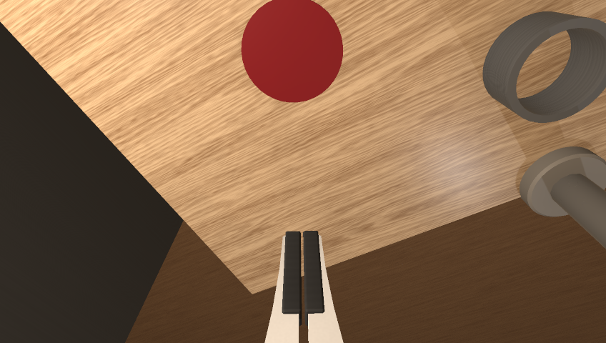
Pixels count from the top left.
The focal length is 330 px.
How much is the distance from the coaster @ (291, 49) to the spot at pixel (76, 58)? Around 8.5 in, point to point.
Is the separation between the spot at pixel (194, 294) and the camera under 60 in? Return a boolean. false
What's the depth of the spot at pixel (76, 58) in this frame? Roughly 12.9 in.
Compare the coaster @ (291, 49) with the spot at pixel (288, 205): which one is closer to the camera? The coaster @ (291, 49) sits closer.
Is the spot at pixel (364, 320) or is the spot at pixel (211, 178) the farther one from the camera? The spot at pixel (364, 320) lies farther out.
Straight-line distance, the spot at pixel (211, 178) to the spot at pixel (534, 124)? About 14.8 in apart.
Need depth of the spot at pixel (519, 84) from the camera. Approximately 13.5 in.
